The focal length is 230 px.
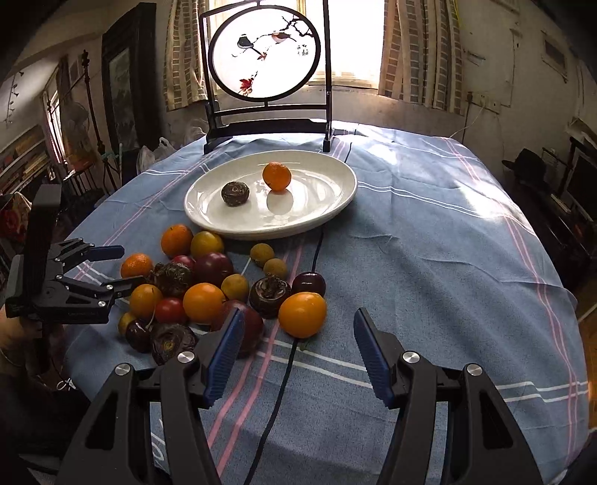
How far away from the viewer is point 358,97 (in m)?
0.991

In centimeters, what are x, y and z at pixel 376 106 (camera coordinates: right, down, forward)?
(40.6, -78.5, 99.1)

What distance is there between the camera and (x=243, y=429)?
116 millimetres

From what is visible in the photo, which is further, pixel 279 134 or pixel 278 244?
pixel 279 134

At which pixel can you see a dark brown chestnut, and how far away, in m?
(234, 193), 0.317 m

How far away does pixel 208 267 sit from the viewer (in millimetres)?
203

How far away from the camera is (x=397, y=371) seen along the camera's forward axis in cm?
7.0

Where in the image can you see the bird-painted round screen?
(264, 56)

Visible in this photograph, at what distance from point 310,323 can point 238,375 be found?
2.75 inches

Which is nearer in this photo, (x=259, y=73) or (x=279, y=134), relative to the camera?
(x=259, y=73)

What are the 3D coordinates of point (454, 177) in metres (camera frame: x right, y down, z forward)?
(0.336, -0.167, 0.397)

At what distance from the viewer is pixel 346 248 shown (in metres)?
0.256

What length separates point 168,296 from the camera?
7.58 inches

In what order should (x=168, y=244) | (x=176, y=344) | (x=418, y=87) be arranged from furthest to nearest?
(x=418, y=87) → (x=168, y=244) → (x=176, y=344)

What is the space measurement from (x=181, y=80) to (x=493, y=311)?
1572mm

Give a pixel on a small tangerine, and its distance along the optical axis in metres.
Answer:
(276, 176), 0.326 metres

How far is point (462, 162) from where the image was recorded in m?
0.463

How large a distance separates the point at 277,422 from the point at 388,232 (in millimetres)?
225

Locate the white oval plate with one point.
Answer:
(336, 202)

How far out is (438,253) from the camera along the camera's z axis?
0.784ft

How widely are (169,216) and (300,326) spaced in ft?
0.956
